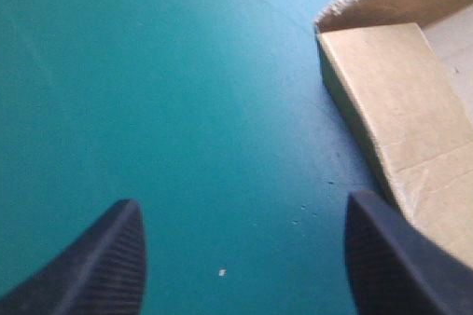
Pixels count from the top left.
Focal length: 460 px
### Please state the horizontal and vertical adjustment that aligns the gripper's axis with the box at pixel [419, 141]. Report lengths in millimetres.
right by 110 mm, then down by 47 mm

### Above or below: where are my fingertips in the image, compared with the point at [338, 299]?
above

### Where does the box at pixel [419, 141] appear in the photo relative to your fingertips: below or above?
above

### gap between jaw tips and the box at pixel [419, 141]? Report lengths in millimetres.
196 mm

